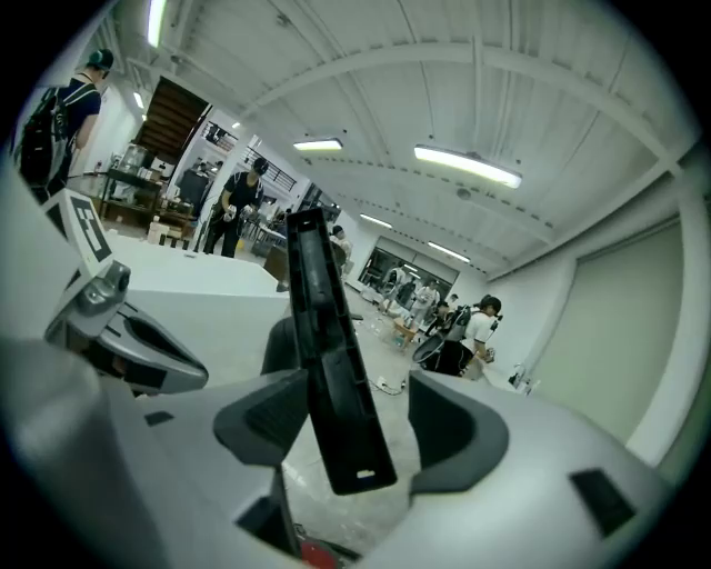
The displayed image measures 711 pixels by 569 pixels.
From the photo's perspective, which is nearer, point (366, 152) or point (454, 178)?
point (454, 178)

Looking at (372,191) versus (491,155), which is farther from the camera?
(372,191)

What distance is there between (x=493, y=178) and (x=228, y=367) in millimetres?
2926

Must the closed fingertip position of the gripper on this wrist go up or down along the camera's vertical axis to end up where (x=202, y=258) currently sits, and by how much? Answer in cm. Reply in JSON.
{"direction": "up", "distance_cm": 28.5}

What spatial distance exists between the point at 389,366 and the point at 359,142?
3.589 metres

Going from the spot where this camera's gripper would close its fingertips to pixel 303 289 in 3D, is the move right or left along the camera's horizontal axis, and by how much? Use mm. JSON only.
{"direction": "left", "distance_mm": 41}

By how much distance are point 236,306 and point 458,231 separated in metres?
4.443

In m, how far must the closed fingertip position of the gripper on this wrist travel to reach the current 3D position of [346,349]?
0.020

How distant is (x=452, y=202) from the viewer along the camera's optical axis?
2.689m

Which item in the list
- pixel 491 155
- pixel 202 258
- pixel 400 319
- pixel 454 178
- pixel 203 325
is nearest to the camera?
pixel 203 325

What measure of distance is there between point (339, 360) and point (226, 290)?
3.768 ft

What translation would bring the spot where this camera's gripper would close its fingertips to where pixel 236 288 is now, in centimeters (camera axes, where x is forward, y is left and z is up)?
(91.6, 83.6, 3.9)

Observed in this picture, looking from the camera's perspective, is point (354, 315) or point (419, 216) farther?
point (419, 216)

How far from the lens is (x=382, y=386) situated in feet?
5.753

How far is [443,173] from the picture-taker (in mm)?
2109

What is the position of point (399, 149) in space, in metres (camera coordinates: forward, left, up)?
(2.061, -0.632, 2.047)

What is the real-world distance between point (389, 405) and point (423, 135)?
10.235 feet

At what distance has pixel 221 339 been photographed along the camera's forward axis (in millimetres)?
952

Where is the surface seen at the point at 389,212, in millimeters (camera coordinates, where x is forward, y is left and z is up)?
(4759, -972, 2212)

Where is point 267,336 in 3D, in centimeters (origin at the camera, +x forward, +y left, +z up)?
(134.9, 79.4, -44.1)

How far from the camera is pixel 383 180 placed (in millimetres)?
3178

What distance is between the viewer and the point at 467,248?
3843mm

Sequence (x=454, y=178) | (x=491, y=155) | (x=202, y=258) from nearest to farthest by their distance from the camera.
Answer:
(x=202, y=258)
(x=491, y=155)
(x=454, y=178)

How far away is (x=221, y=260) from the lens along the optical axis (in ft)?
4.215

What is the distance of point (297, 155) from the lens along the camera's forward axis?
11.472ft

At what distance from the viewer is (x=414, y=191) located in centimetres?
302.2

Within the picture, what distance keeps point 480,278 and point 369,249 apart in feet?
11.189
